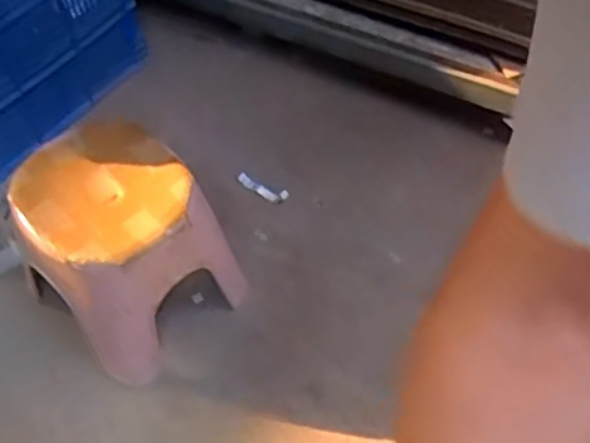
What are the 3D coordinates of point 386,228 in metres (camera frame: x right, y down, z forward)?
(0.178, 0.013, 1.395)

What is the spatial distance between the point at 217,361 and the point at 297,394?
0.144 m

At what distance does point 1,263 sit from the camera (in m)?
1.362

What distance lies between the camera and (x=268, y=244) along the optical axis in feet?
4.500

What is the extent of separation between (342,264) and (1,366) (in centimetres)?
62.3

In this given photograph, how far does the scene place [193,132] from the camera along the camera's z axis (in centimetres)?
163.1

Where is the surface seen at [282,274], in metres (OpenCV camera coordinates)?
(-0.024, 0.100, 1.341)

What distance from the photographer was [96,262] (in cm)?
99.7

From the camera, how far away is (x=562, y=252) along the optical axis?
11.88 inches

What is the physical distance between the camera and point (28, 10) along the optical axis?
135.0 cm

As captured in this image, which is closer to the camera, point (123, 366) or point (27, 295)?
point (123, 366)

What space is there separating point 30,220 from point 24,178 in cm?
6.4

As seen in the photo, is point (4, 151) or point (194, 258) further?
point (4, 151)

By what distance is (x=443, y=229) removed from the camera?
4.430 ft

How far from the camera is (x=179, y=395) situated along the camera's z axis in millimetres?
1164

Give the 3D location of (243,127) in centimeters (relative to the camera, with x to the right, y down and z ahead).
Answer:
(-12.0, -21.7, 166.6)

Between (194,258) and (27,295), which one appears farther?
(27,295)

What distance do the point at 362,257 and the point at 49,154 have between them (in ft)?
1.935

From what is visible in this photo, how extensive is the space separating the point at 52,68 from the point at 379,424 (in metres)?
0.941

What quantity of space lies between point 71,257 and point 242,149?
0.711 m

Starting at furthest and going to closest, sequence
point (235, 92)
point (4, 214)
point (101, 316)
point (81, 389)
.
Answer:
1. point (235, 92)
2. point (4, 214)
3. point (81, 389)
4. point (101, 316)

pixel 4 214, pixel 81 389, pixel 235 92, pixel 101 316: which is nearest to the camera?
pixel 101 316

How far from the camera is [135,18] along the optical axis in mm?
1604
